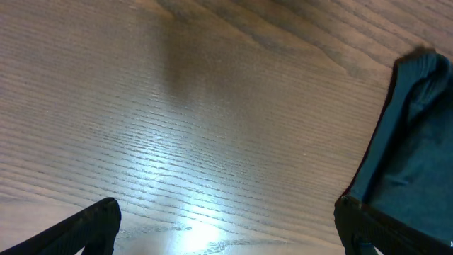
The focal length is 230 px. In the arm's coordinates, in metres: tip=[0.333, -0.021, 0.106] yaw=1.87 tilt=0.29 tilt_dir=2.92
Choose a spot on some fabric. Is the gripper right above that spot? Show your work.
Fabric: at (403, 184)
Going straight down, the gripper lands at: (208, 139)
Error right in the picture ≈ 0.211 m
Error up in the picture ≈ -0.057 m
Picture right, in the arm's axes = (cos(yaw), sin(yaw)) = (cos(1.87), sin(1.87)) = (-0.295, 0.956)
Picture up, in the arm's axes = (-sin(yaw), cos(yaw)) = (-0.956, -0.295)
Move = error right × picture right + error up × picture up = 0.211 × (-0.295, 0.956) + (-0.057) × (-0.956, -0.295) = (-0.008, 0.219) m
Goal = tip + move = (0.333, -0.021) + (-0.008, 0.219) = (0.325, 0.198) m
Length of the move = √((-0.008)² + 0.219²) = 0.219 m
Lined up (within 0.02 m)? 0.219 ≥ 0.02, so no
